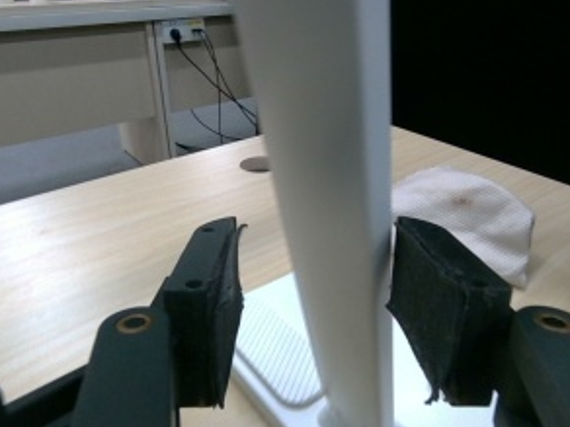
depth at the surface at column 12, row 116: 1.383 m
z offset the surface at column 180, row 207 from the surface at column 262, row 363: 0.196 m
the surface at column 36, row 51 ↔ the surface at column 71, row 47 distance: 0.107 m
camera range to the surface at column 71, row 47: 1.393 m
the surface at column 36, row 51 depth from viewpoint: 1.340 m
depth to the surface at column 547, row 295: 0.328 m
